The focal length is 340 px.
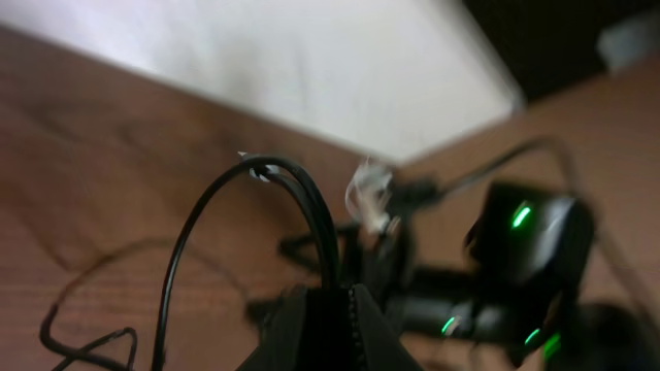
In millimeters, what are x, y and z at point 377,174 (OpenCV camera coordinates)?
(32, -8, 236)

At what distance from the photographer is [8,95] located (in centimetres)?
36.3

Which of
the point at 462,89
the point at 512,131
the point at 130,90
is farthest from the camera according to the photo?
the point at 512,131

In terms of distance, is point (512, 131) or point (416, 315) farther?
point (512, 131)

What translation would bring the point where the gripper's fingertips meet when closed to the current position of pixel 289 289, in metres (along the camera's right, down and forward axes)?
(-0.073, 0.142, 0.473)

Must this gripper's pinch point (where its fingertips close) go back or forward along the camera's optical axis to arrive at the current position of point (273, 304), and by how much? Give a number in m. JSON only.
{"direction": "forward", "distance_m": 0.119}

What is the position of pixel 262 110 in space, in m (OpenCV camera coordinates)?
(-0.138, -0.148, 0.661)

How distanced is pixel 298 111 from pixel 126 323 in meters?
0.473

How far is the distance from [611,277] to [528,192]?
2.296 feet

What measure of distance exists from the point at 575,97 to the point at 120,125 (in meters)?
0.943

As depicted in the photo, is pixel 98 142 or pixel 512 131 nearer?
pixel 98 142

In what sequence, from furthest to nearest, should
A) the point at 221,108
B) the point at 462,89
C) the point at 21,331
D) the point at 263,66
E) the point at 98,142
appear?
1. the point at 462,89
2. the point at 221,108
3. the point at 263,66
4. the point at 98,142
5. the point at 21,331

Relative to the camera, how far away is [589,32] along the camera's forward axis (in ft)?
2.375

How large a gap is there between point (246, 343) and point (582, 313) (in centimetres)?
41.3

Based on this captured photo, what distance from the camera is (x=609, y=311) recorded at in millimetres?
223

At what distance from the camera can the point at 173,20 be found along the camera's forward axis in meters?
0.427

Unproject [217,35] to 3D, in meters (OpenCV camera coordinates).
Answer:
(-0.161, -0.209, 0.463)

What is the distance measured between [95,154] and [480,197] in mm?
856

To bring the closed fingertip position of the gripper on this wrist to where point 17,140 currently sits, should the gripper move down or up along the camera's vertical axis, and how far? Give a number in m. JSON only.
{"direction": "up", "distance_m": 0.082}

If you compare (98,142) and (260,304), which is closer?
(260,304)

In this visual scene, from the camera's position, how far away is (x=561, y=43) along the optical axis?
73.8 cm

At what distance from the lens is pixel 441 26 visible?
538mm

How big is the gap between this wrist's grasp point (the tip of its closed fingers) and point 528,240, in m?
0.176

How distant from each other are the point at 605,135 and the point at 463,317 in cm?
76.1

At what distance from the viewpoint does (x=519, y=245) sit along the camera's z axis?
0.716 feet

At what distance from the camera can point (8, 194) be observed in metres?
0.336

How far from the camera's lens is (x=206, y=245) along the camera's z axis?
1.578ft
